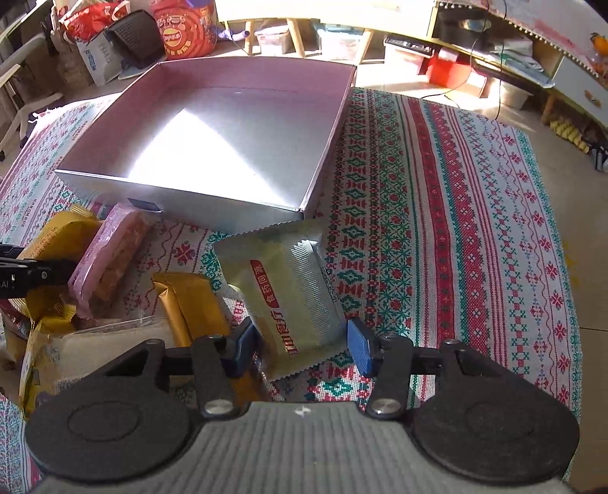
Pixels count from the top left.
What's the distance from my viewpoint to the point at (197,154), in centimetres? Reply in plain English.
The range from the camera to the point at (197,154) is 23.9 centimetres.
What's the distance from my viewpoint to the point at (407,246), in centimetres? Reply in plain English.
The range from the camera to the point at (407,246) is 19.3 centimetres.
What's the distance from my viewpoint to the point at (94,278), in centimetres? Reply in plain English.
The range from the camera to the point at (94,278) is 14.9 centimetres.
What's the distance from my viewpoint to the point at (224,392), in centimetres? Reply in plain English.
The range from the camera to the point at (224,392) is 6.2 centimetres.
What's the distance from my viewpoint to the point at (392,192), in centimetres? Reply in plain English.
The range from the camera to the point at (392,192) is 21.6 centimetres.
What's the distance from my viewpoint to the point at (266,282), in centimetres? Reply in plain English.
The range from the camera to the point at (266,282) is 12.9 centimetres.
